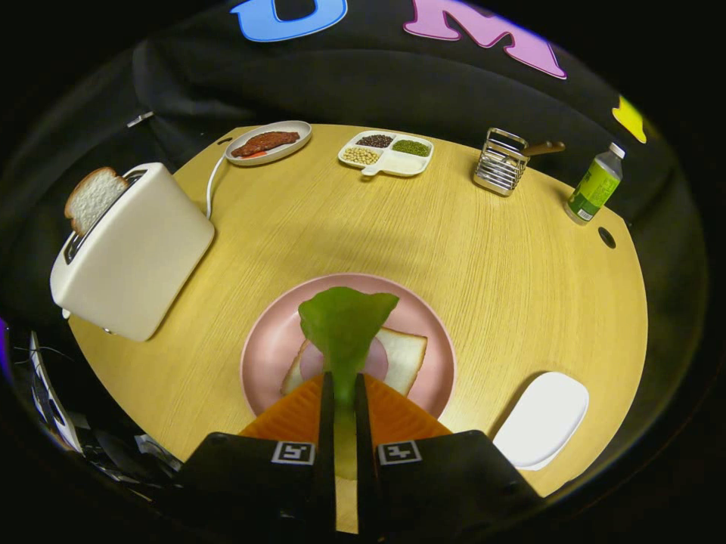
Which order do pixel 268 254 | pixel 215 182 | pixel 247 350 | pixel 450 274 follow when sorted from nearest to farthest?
pixel 247 350
pixel 450 274
pixel 268 254
pixel 215 182

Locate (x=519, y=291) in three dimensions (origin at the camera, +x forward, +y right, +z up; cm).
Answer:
(26.4, 19.6, -2.5)

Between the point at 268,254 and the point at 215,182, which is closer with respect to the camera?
the point at 268,254

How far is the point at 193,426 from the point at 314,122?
30.94 inches

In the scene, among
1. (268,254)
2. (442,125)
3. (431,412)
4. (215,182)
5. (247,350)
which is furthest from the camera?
(442,125)

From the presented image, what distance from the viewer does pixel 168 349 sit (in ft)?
0.769

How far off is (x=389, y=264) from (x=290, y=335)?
0.145 metres

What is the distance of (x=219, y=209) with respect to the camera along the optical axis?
36.5cm

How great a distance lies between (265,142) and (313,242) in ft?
1.133

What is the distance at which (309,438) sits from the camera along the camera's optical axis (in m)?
0.073

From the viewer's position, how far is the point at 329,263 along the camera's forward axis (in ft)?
0.964

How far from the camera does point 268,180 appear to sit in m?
0.397

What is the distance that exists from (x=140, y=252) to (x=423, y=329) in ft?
1.062

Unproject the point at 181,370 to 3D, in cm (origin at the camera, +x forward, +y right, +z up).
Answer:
(22.0, -22.0, -13.7)

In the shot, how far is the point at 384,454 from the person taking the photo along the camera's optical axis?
6.0cm

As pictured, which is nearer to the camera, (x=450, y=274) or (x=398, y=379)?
(x=398, y=379)

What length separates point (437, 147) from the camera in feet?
1.446

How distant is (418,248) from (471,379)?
0.186m

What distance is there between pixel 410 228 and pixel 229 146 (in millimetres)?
486

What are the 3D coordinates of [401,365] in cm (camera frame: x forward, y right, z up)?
(20.2, 3.5, -9.4)

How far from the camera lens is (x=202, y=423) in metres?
0.185

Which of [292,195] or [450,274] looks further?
[292,195]

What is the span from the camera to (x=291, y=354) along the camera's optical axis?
0.225 meters
